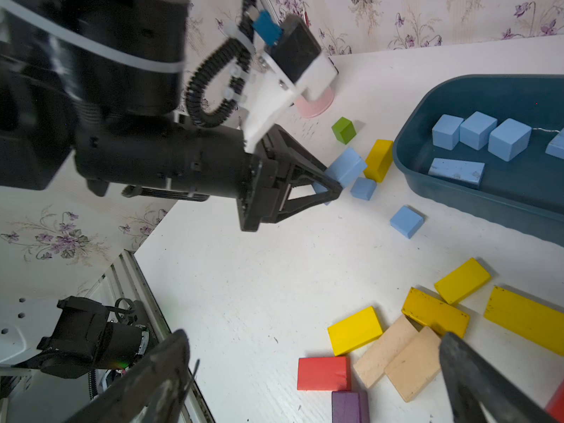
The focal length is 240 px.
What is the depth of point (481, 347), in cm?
22.9
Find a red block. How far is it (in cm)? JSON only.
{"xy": [324, 373], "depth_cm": 26.3}
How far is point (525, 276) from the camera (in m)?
0.24
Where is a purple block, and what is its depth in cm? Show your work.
Position in the image: (350, 403)
Opposite edges: (332, 407), (368, 407)
Size in pixels = 368 - 332 = 36 px
Real size ≈ 3.5 cm
Depth = focal length · real size / size in pixels = 240 · 3.5 / 36 = 23.3 cm
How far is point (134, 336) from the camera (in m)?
0.40
